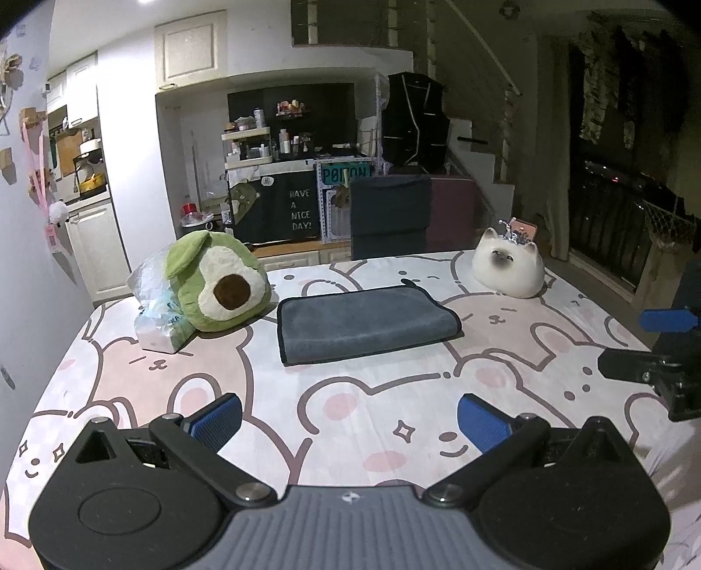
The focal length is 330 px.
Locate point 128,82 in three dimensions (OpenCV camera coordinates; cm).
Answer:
(-140.3, -150.9, 130.0)

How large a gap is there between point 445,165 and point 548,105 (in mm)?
1479

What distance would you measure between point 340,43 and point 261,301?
6.476ft

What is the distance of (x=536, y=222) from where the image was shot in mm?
2863

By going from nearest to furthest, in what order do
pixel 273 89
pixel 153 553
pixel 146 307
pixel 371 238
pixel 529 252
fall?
1. pixel 153 553
2. pixel 146 307
3. pixel 529 252
4. pixel 371 238
5. pixel 273 89

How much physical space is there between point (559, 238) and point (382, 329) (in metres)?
2.942

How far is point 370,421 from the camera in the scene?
403 mm

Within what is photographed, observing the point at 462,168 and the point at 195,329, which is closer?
the point at 195,329

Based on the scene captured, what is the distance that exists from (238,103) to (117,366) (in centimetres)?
225.6

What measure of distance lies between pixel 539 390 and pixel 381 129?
77.76 inches

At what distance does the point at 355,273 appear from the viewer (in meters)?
0.753

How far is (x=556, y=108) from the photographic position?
2096 millimetres

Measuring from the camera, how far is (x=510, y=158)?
2237mm

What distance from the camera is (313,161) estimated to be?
2.002 metres

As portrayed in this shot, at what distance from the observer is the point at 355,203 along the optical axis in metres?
1.311

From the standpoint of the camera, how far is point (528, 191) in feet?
9.059

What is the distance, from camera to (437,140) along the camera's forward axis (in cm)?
194.8

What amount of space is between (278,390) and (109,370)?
0.339 m

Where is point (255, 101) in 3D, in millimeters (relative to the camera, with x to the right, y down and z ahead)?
(-692, -1613, 1952)

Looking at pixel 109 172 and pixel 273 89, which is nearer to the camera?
pixel 109 172

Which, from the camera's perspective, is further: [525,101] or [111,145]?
[525,101]

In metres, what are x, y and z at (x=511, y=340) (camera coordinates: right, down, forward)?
(0.287, 0.037, 0.527)

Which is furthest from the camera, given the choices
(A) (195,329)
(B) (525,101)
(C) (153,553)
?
(B) (525,101)
